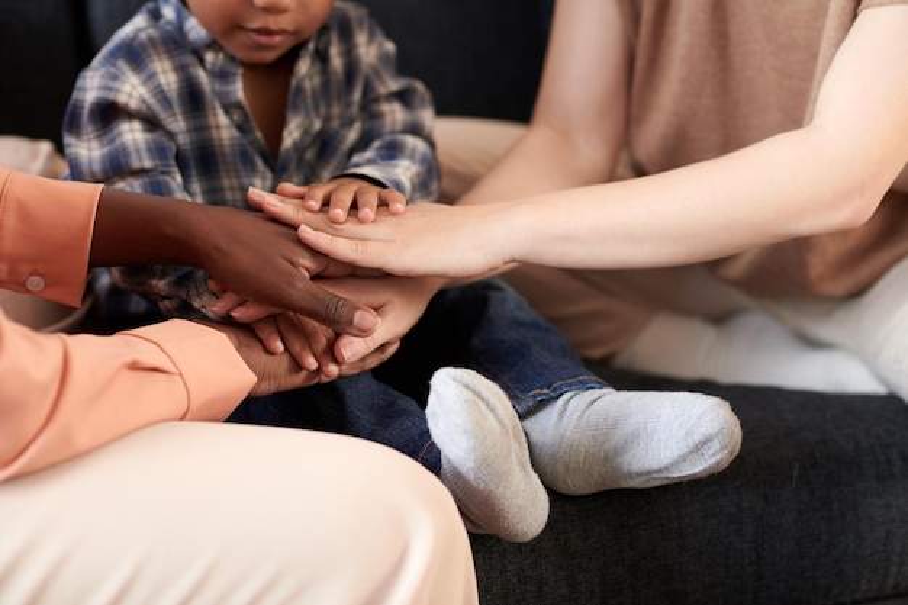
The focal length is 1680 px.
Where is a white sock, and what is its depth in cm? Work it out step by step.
Position in the image: (746, 354)
Edges: (636, 340), (885, 386)
Size in pixels = √((885 - 636)² + (386 - 340)²) = 253 px
Real size ≈ 22.3 cm
Distance = focal length · real size / size in pixels = 1680 · 22.3 / 253 = 148.1 cm
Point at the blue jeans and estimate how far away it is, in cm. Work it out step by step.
Position in the image: (425, 350)
Edges: (228, 420), (559, 332)
Size in pixels = √((559 - 228)² + (420 - 332)²) = 342 px
Real size ≈ 25.5 cm
Distance = focal length · real size / size in pixels = 1680 · 25.5 / 342 = 125.3 cm
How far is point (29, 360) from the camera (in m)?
0.979
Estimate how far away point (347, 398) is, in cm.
120.6
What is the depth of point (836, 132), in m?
1.194
